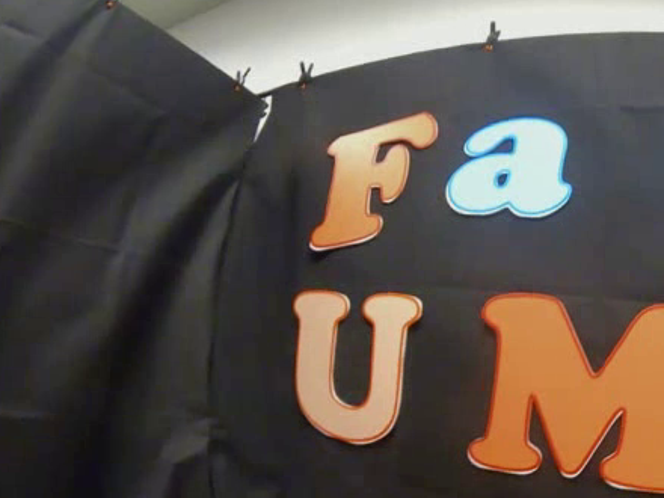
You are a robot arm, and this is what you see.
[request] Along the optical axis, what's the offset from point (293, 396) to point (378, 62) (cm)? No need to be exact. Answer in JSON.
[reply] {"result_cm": 20}
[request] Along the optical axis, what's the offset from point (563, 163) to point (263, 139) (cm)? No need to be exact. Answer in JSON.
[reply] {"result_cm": 55}
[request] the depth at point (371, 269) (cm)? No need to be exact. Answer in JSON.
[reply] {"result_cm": 94}
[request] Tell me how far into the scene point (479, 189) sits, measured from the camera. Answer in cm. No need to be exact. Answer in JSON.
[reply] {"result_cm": 85}
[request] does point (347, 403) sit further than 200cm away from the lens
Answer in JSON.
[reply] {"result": false}
